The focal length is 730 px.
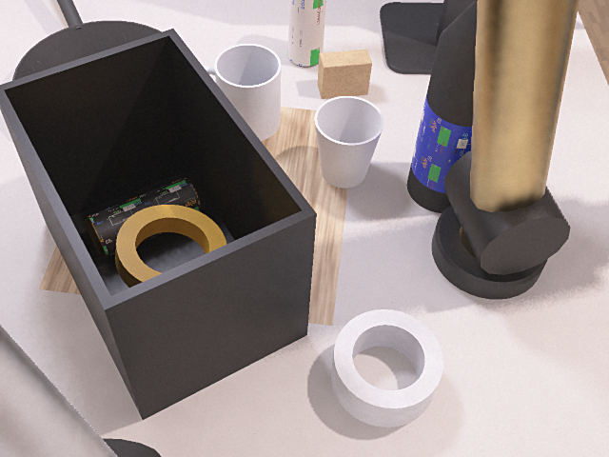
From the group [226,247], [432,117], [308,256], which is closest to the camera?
[226,247]

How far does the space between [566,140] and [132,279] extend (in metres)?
0.645

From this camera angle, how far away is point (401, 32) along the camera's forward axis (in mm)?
1149

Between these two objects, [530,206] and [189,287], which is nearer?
[189,287]

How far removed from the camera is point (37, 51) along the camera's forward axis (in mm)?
1046

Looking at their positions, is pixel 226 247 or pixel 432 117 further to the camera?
pixel 432 117

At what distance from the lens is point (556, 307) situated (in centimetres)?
86.1

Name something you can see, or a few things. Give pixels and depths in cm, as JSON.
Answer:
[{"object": "mug", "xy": [251, 72], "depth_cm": 101.5}, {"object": "box", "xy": [343, 73], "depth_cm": 103.2}, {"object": "cup", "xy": [346, 128], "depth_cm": 96.3}]

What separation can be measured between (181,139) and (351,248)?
25.4cm

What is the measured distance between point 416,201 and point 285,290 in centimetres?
29.4

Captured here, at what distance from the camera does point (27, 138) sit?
0.695m

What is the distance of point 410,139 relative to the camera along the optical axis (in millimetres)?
1021

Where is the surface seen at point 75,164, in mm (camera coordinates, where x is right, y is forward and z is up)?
(-268, 856, 75)

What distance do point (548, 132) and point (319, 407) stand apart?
363 millimetres

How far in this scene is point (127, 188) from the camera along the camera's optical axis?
3.058ft

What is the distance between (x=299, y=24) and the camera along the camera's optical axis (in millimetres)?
1043

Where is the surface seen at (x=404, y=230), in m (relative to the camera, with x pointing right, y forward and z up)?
(0.127, 0.922, -0.003)

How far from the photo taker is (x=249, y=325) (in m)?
0.735
